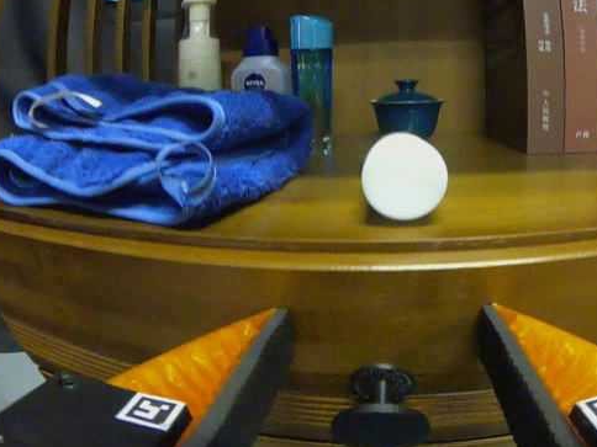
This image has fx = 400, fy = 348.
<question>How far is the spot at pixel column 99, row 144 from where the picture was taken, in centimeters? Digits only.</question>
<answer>19.1</answer>
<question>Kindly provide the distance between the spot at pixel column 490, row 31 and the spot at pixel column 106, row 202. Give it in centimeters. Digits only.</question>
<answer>42.2</answer>
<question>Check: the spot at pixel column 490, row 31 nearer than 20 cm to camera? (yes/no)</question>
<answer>no</answer>
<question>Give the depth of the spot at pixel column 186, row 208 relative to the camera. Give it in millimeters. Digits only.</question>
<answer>167</answer>
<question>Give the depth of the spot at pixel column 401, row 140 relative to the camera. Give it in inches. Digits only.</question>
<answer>6.5</answer>
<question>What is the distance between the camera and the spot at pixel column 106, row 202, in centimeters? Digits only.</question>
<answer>18.8</answer>
